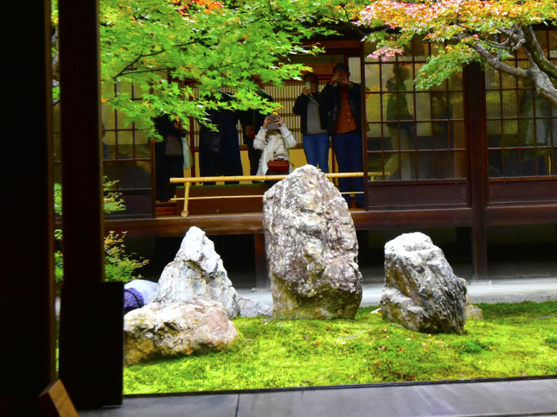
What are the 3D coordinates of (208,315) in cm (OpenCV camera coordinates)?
(-46, 74, 691)

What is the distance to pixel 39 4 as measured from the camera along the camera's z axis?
9.74ft

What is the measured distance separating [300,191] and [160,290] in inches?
53.2

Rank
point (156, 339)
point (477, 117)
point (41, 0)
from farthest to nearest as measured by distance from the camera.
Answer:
point (477, 117), point (156, 339), point (41, 0)

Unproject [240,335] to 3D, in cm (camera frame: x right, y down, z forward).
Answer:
(-25, 90, 710)

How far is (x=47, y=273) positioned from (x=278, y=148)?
7460mm

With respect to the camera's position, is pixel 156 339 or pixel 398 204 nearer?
pixel 156 339

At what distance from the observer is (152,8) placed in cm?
656

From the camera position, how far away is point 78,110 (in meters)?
3.40

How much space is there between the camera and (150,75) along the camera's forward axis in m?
7.28

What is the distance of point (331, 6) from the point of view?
872 cm

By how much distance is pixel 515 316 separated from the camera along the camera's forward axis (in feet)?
25.2

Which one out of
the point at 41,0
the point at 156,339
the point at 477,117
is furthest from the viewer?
the point at 477,117

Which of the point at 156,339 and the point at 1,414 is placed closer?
the point at 1,414

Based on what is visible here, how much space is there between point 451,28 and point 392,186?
2603mm

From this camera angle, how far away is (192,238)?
8.08 meters

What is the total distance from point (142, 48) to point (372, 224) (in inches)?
148

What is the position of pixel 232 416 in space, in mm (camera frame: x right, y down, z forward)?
(-135, 666, 3202)

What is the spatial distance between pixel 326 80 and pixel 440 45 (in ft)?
7.36

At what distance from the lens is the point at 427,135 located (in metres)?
10.0

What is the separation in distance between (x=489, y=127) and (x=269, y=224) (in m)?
3.33

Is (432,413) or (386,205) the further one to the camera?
(386,205)

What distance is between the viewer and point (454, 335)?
7053 millimetres
